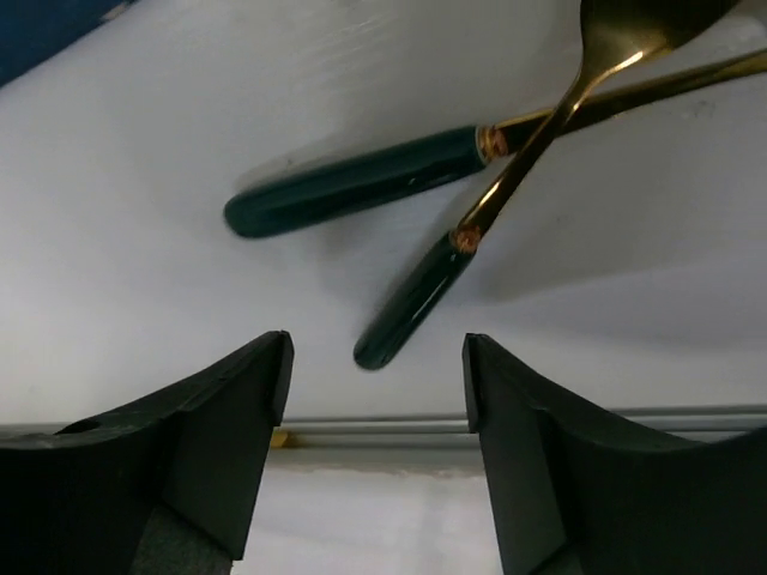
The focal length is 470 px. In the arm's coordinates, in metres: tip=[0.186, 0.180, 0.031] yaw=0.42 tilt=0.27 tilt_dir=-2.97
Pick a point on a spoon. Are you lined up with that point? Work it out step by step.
Spoon: at (515, 180)
Spot straight below the gripper: (388, 310)
Offset right in the image ≈ 0.032 m
Offset up in the image ≈ 0.058 m
Image right, in the arm's axes = (cos(yaw), sin(yaw)) = (cos(0.42), sin(0.42)) = (0.913, 0.408)
Image up, in the arm's axes = (-sin(yaw), cos(yaw)) = (-0.408, 0.913)
Move = offset right × image right + offset up × image up = 0.032 × (0.913, 0.408) + 0.058 × (-0.408, 0.913) = (0.006, 0.066) m
Goal = tip + move = (0.186, 0.180) + (0.006, 0.066) = (0.192, 0.246) m
Distance to move = √(0.006² + 0.066²) = 0.066 m
Lined up (within 0.02 m)? 0.066 ≥ 0.02, so no
